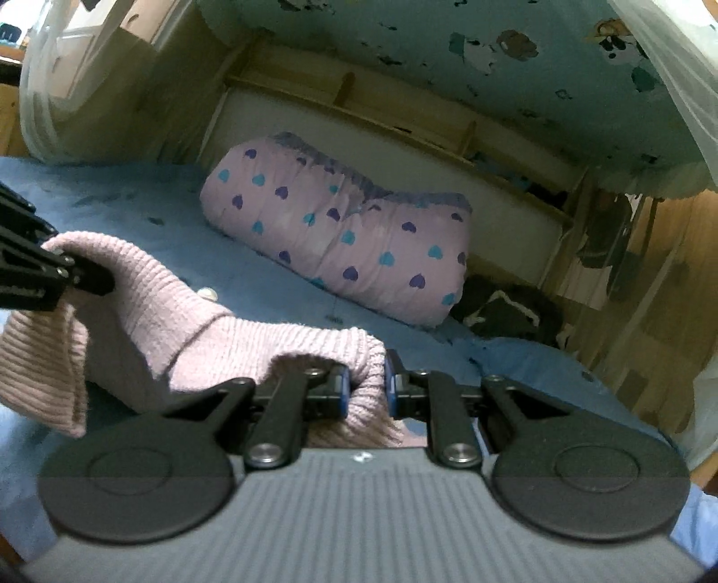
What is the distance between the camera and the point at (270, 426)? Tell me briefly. Roughly 67 mm.
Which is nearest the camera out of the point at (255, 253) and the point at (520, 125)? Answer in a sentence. The nearer one is the point at (255, 253).
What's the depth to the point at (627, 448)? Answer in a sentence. The depth is 45 mm.
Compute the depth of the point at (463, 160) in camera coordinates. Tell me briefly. Roughly 1380 mm from the viewpoint.
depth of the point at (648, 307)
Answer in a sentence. I'd say 759 mm.
